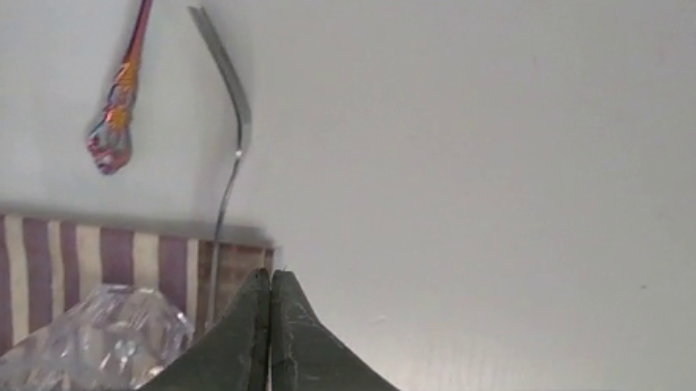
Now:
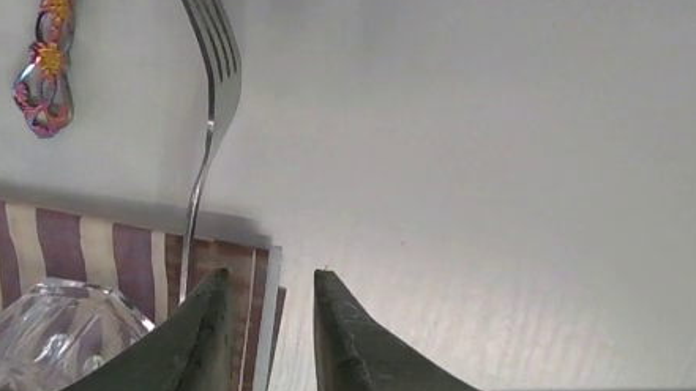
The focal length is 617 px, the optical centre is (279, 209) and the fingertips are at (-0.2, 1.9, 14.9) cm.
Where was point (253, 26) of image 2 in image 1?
[261, 92]
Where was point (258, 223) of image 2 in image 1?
[264, 230]
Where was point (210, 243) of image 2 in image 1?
[232, 246]
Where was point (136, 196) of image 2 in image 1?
[174, 214]
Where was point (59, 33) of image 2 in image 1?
[125, 99]
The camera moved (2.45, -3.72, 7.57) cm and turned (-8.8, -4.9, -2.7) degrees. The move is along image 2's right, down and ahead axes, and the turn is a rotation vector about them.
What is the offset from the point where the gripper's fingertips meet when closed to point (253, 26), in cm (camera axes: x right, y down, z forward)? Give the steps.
In image 1: (261, 92)
Lens distortion: small
With the camera's turn undone = (261, 92) rotated by (8.8, 4.9, 2.7) degrees = (322, -10)
Parallax in x = 322 - 253 = 69 px
Pixels from centre = 322 - 279 = 43 px
Depth = (focal length * move right - pixels from centre * move ahead) / parallax = (617 * 2.45 - 43 * 7.57) / 69 = (1511.65 - 325.51) / 69 = 1186.14 / 69 = 17.2 cm
Right of the camera = (x - centre x) * depth / focal length = (253 - 279) * 17.2 / 617 = -0.7 cm
Down from the camera = (y - centre y) * depth / focal length = (26 - 209) * 17.2 / 617 = -5.1 cm
From the fingertips = (right, down, depth) - fingertips = (-0.7, -5.1, 17.2) - (-0.2, 1.9, 14.9) = (-0.5, -7.0, 2.3) cm
Between the fingers? no
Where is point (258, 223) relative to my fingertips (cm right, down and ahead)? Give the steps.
In image 1: (264, 230)
Lens distortion: small
With the camera's turn undone = (264, 230) rotated by (8.8, 4.9, 2.7) degrees = (318, 135)
Parallax in y = 135 - 223 = -88 px
Pixels from centre = 135 - 209 = -74 px
Depth = (focal length * move down - pixels from centre * move ahead) / parallax = (617 * (-3.72) - (-74) * 7.57) / (-88) = (-2295.24 - (-560.18)) / (-88) = -1735.06 / (-88) = 19.7 cm
Right of the camera = (x - centre x) * depth / focal length = (258 - 279) * 19.7 / 617 = -0.7 cm
Down from the camera = (y - centre y) * depth / focal length = (223 - 209) * 19.7 / 617 = 0.4 cm
From the fingertips = (right, down, depth) - fingertips = (-0.7, 0.4, 19.7) - (-0.2, 1.9, 14.9) = (-0.5, -1.5, 4.8) cm
Between the fingers? no
